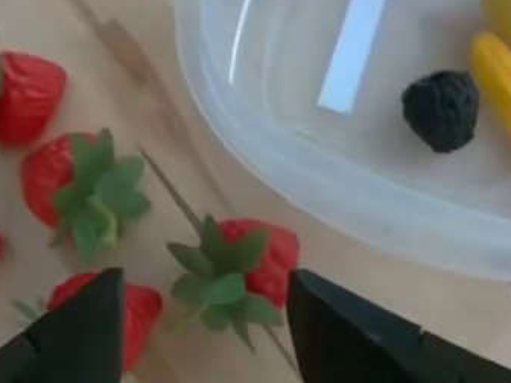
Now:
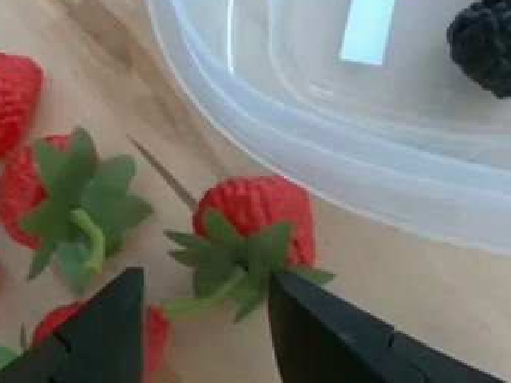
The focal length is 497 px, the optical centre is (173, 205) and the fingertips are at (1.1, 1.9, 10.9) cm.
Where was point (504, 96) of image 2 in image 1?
[439, 151]
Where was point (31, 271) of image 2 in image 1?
[52, 240]
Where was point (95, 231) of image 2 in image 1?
[108, 215]
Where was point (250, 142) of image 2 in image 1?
[251, 160]
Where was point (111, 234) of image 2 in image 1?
[119, 221]
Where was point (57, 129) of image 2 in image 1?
[75, 127]
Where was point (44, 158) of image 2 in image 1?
[77, 150]
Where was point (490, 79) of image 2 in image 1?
[430, 137]
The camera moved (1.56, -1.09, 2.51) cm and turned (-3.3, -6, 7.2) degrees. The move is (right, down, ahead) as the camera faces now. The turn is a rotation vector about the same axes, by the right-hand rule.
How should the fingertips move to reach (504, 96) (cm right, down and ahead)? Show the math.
In image 1: (439, 151)
Lens distortion: small, but the point shifts too little to triangulate reliably
Depth ≈ 13.5 cm
Right of the camera = (x - centre x) · depth / focal length = (504 - 173) · 13.5 / 497 = 9.0 cm
Down from the camera = (y - centre y) · depth / focal length = (96 - 205) · 13.5 / 497 = -3.0 cm
From the fingertips = (right, down, depth) - fingertips = (9.0, -3.0, 13.5) - (1.1, 1.9, 10.9) = (7.9, -4.9, 2.6) cm
Between the fingers? no
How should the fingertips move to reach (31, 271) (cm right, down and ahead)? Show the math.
In image 1: (52, 240)
Lens distortion: small
Corrected for the turn = (52, 240) rotated by (3.3, 6, -7.2) degrees = (110, 222)
Disparity in x = 110 - 31 = 79 px
Pixels from centre = 110 - 173 = -63 px
Depth = (focal length · move right - pixels from centre · move ahead) / disparity = (497 · 1.56 - (-63) · 2.51) / 79 = (775.32 - (-158.13)) / 79 = 933.45 / 79 = 11.8 cm
Right of the camera = (x - centre x) · depth / focal length = (31 - 173) · 11.8 / 497 = -3.4 cm
Down from the camera = (y - centre y) · depth / focal length = (271 - 205) · 11.8 / 497 = 1.6 cm
From the fingertips = (right, down, depth) - fingertips = (-3.4, 1.6, 11.8) - (1.1, 1.9, 10.9) = (-4.5, -0.3, 0.9) cm
Between the fingers? maybe
